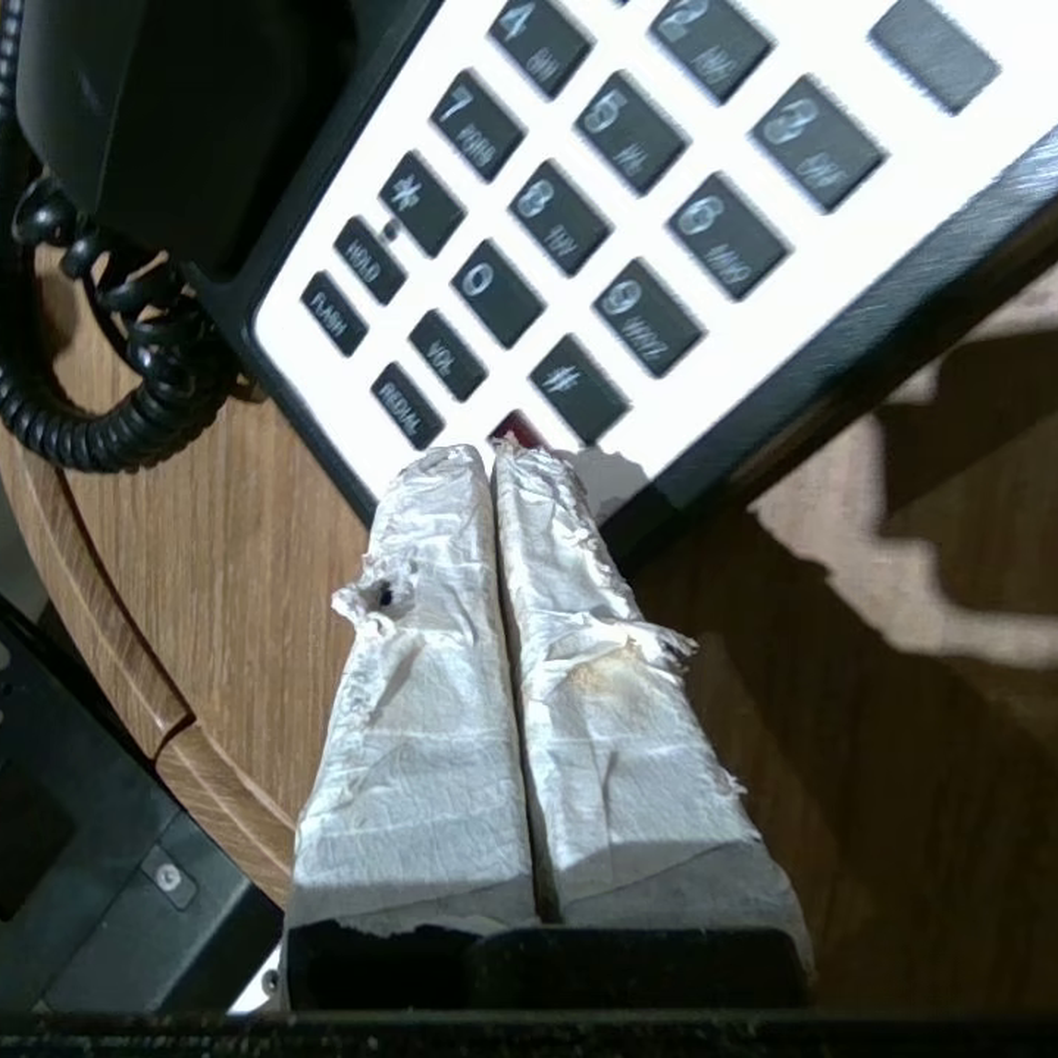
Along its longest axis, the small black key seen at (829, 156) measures 1.5 cm.
